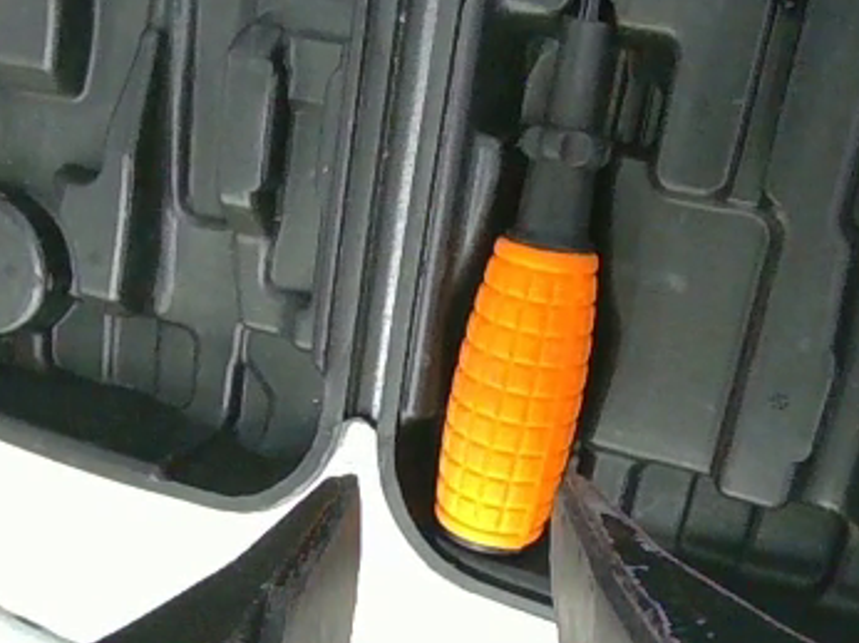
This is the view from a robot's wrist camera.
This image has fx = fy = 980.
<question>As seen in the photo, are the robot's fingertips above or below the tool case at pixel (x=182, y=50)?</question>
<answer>Below</answer>
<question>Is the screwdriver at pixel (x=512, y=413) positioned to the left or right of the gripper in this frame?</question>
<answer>Right</answer>
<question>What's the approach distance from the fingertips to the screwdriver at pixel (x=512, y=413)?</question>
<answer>0.034 m</answer>
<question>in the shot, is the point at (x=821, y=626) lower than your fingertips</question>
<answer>Yes</answer>
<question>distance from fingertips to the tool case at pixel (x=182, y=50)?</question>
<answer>0.131 m</answer>
